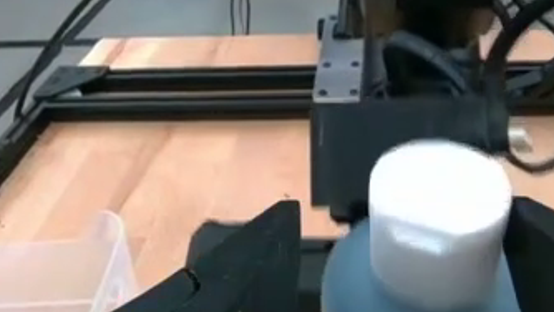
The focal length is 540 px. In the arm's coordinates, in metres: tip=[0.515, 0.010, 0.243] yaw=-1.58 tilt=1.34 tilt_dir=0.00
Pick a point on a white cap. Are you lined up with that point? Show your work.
White cap: at (438, 208)
Going straight down, the gripper lands at: (397, 215)
Gap right in the picture ≈ 0.007 m
Gap up in the picture ≈ -0.009 m
Picture right, in the arm's axes = (cos(yaw), sin(yaw)) = (cos(-1.58), sin(-1.58)) = (-0.009, -1.000)
Picture up, in the arm's axes = (-sin(yaw), cos(yaw)) = (1.000, -0.009)
Move = gap right × picture right + gap up × picture up = 0.007 × (-0.009, -1.000) + (-0.009) × (1.000, -0.009) = (-0.009, -0.007) m
Goal = tip + move = (0.515, 0.010) + (-0.009, -0.007) = (0.506, 0.003) m
Length of the move = √((-0.009)² + (-0.007)²) = 0.011 m
Lined up (within 0.02 m)? 0.011 < 0.02, so yes
